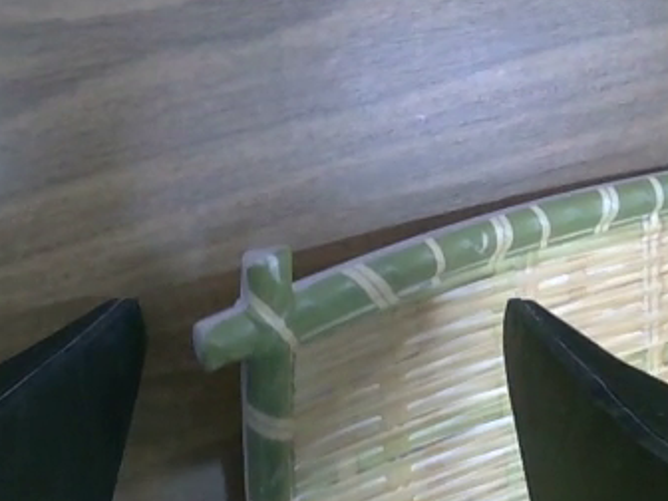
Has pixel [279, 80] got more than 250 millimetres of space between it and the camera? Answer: No
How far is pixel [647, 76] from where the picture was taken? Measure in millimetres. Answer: Approx. 188 millimetres
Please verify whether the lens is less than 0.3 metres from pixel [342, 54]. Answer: Yes
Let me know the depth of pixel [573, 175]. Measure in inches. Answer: Approx. 7.3 inches
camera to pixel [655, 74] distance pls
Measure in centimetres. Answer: Approx. 18.8 centimetres
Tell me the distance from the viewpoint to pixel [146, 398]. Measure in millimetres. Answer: Approx. 158 millimetres
